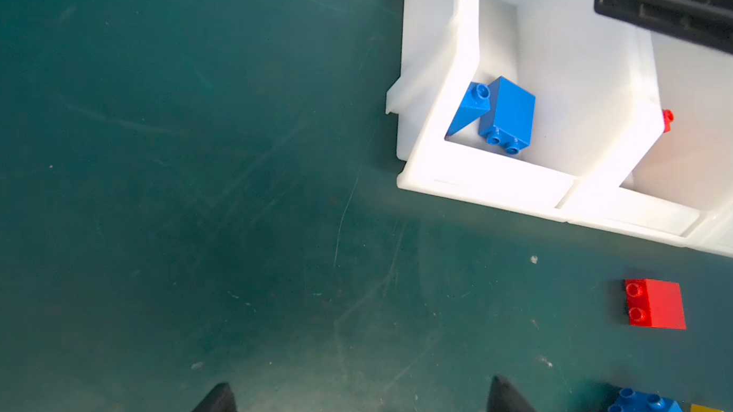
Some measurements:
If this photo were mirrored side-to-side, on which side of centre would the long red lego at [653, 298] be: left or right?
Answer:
Left.
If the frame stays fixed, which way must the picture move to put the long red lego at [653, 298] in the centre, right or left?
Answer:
Left.
